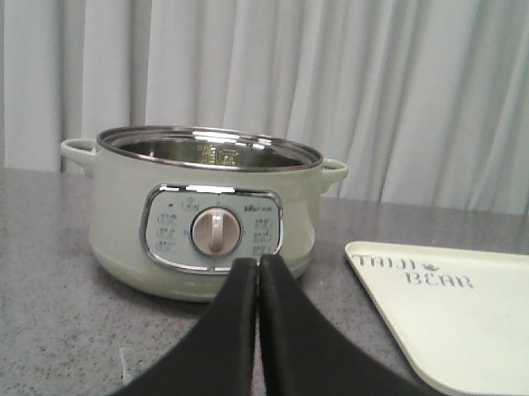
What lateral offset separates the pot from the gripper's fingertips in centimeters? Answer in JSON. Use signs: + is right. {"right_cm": -5.0}
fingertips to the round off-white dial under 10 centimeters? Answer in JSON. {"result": false}
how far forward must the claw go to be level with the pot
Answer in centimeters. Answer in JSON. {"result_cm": 19.9}
